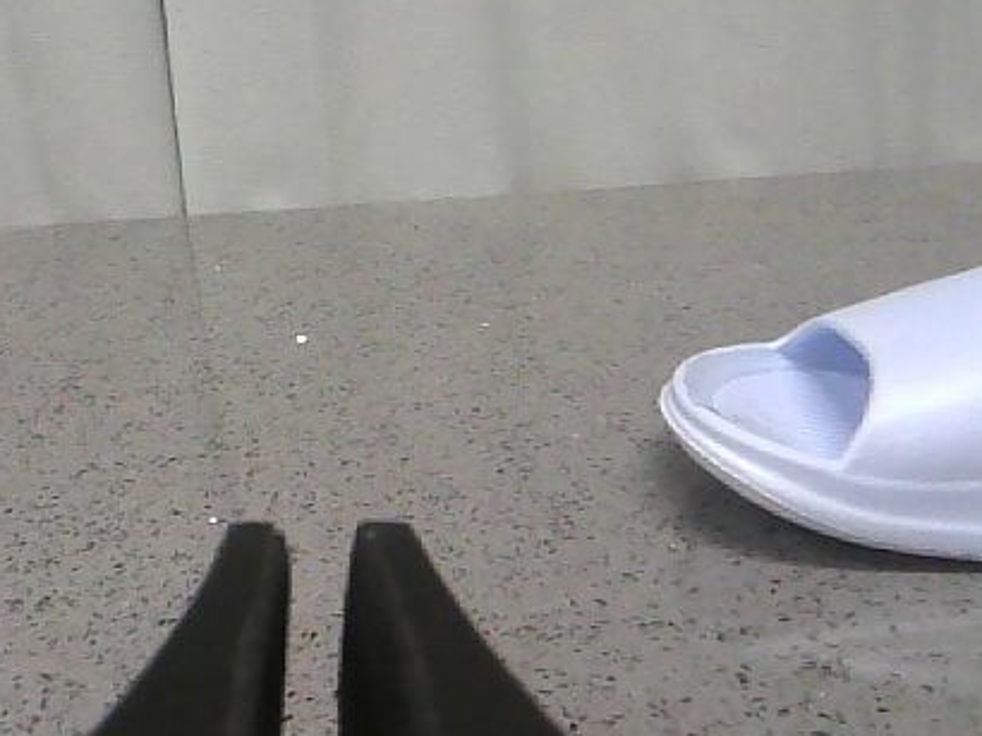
Q: how much left or right till im lined up with the slipper seen at (911, 420)
I need it in cm. Format: JSON Use signs: + is right.
A: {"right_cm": 14.4}
Q: Estimate how far from the lens the slipper seen at (911, 420) is. I need it in cm. Format: JSON
A: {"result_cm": 28.4}
